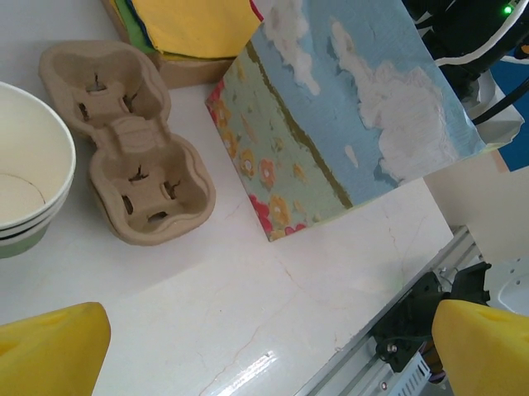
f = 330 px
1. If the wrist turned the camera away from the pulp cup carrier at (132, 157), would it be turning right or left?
right
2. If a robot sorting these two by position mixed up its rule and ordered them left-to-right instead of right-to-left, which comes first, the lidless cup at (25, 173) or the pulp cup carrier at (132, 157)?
the lidless cup
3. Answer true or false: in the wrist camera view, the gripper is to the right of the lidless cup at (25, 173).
true
